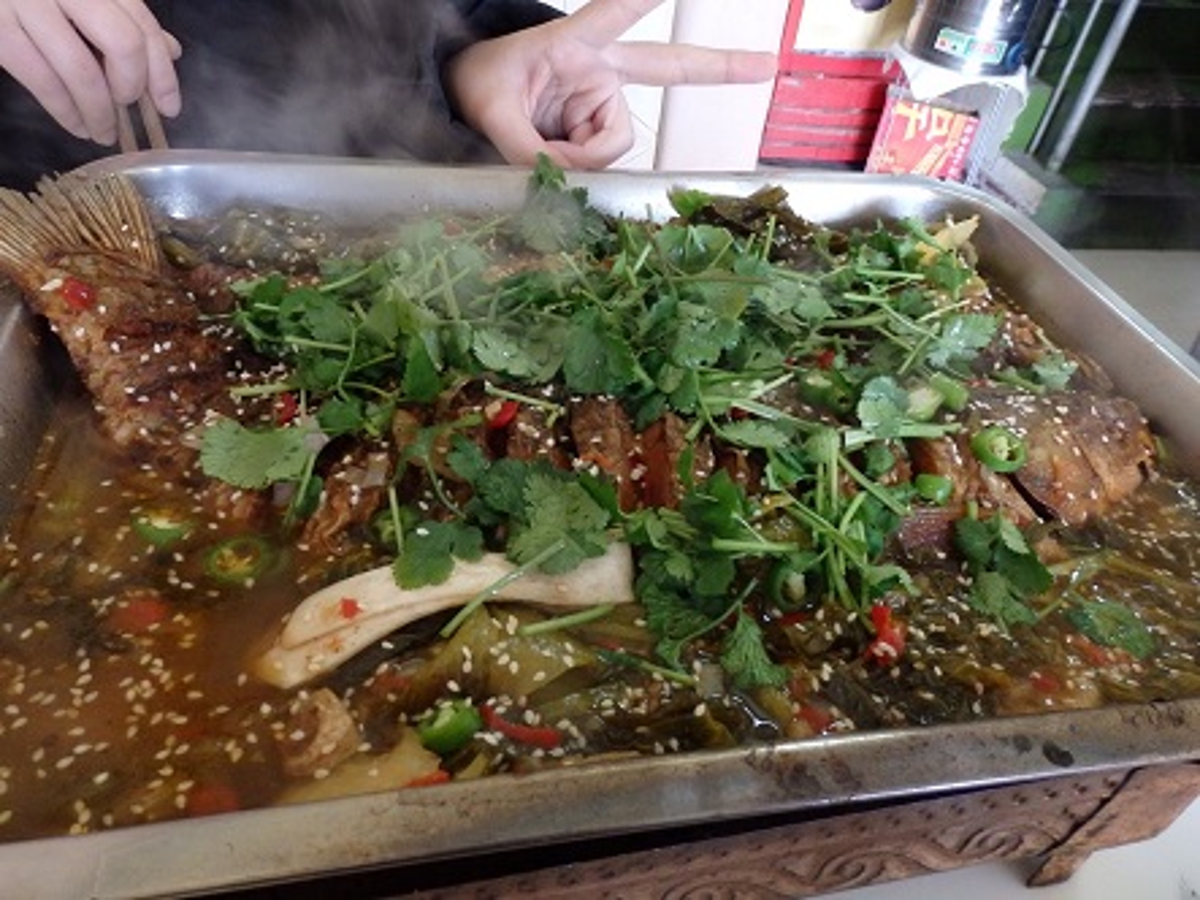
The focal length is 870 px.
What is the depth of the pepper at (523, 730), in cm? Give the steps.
Endpoints: (481, 715), (561, 742)
Real size ≈ 2.1 cm
Apparent size = √((561 - 481)² + (742 - 715)²) = 84 px
Distance from the camera = focal length · real size / apparent size = 870 · 2.1 / 84 = 21.8 cm
